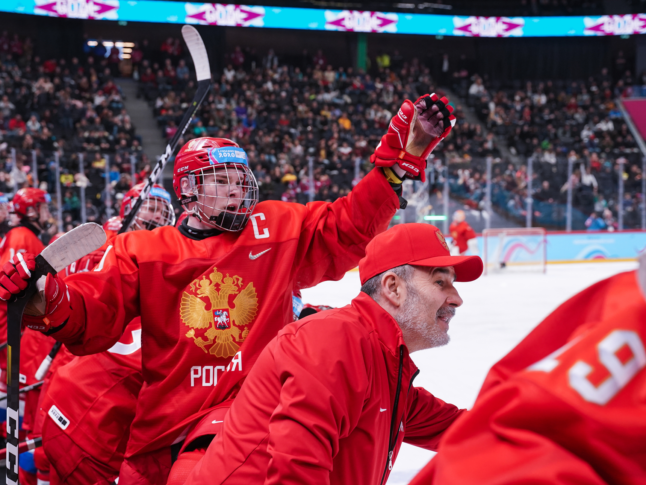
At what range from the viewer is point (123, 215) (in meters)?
3.90

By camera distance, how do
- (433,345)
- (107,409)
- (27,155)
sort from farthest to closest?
(27,155)
(107,409)
(433,345)

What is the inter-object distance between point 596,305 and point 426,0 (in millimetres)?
23753

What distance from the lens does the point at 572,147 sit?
18.7m

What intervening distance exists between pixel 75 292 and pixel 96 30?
20.1m

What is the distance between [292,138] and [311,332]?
1589 cm

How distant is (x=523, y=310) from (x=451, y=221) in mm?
4585

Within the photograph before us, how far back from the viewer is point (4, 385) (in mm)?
4161

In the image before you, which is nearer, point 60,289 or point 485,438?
point 485,438

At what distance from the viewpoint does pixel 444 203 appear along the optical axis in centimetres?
1203

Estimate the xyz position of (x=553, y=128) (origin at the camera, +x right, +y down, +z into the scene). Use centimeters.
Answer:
(697, -346, 1974)

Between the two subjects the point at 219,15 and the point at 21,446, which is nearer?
the point at 21,446

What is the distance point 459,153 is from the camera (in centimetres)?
1736

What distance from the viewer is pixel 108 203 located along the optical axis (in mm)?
11069

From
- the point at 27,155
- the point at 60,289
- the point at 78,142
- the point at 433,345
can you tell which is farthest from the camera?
the point at 78,142

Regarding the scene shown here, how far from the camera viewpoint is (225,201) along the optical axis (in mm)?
2012

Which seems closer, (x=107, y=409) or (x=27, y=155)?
(x=107, y=409)

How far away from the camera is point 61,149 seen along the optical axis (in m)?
13.2

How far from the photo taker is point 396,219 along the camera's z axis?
12069mm

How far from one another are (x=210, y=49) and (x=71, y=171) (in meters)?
10.2

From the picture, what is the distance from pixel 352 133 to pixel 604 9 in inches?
467

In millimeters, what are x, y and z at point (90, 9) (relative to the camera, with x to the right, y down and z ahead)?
(-6464, -6455, 17770)

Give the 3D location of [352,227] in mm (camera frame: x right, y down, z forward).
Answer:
(100, -51, 2183)
